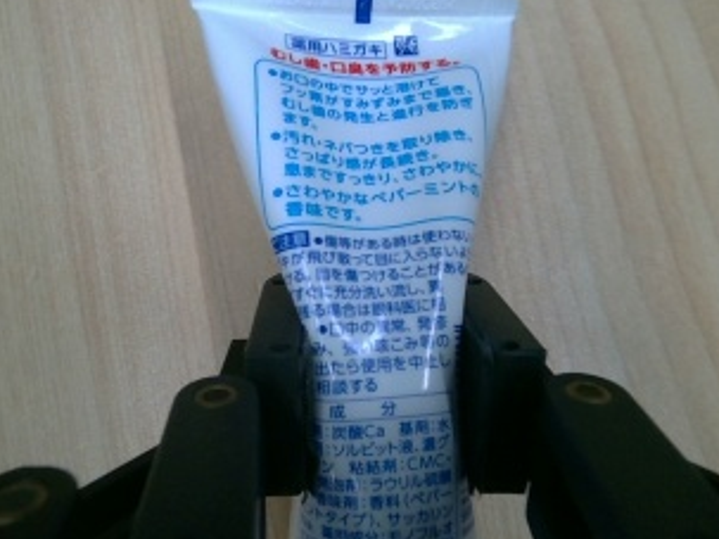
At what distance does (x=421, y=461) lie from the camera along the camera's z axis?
0.080 metres

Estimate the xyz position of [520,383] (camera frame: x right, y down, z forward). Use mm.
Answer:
(23, 16, 76)

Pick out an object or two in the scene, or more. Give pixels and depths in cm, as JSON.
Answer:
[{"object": "light wooden table", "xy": [8, 226], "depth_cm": 11.2}, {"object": "white toothpaste tube", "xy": [364, 212], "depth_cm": 8.4}]

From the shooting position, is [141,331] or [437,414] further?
[141,331]

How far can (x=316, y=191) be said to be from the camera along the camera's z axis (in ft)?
0.275

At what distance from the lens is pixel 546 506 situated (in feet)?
0.230

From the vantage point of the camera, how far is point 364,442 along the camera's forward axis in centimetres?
7.9

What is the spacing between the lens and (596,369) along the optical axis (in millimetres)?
124

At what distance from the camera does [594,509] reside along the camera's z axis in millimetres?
55

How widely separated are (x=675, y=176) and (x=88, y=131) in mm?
139

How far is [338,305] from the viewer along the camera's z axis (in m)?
0.082

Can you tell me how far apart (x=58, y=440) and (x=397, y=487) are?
0.079 metres

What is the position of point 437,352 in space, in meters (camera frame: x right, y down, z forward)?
(0.012, 0.013, 0.082)

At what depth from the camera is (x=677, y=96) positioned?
129 millimetres

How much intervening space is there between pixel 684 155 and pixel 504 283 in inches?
2.15

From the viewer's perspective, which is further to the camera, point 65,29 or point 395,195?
point 65,29

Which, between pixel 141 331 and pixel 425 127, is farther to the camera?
pixel 141 331

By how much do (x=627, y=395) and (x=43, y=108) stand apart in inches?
5.05
